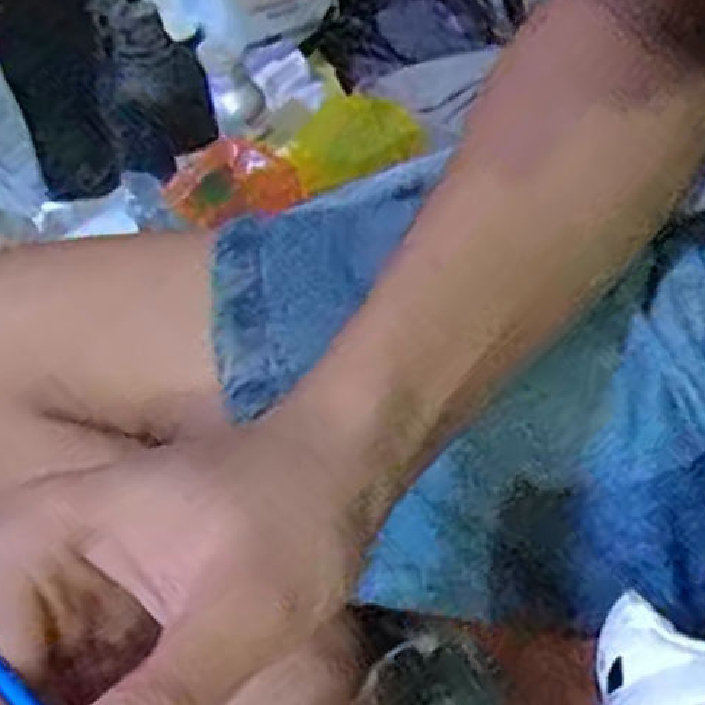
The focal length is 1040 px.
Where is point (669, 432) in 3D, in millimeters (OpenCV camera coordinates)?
(111, 28, 362)

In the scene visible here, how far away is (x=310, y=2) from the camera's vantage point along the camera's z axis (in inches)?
34.90

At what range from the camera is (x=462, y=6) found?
900 millimetres

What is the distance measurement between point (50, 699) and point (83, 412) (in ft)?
0.734

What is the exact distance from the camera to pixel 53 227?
79.6 cm

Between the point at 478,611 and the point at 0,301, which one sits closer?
the point at 478,611

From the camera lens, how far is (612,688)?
21.9 cm

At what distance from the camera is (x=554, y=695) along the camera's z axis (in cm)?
35.3

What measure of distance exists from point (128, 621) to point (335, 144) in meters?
0.426

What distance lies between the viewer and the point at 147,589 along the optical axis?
22.7cm

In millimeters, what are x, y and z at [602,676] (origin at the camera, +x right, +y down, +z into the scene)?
(53, 69, 221)

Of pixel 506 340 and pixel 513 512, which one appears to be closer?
pixel 506 340

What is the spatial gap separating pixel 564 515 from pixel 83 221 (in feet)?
1.793

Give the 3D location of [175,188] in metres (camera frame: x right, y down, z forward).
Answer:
(-0.102, -0.095, 0.602)

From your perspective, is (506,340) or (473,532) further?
(473,532)

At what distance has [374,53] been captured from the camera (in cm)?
86.7

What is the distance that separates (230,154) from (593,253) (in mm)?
322

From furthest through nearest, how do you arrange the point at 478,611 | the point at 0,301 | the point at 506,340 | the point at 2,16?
the point at 2,16 > the point at 0,301 > the point at 478,611 > the point at 506,340

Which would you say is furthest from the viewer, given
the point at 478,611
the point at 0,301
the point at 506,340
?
the point at 0,301

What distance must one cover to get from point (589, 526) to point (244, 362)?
0.477 feet

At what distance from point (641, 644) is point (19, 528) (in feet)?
0.440

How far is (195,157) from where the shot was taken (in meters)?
0.618

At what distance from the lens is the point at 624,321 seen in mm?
387
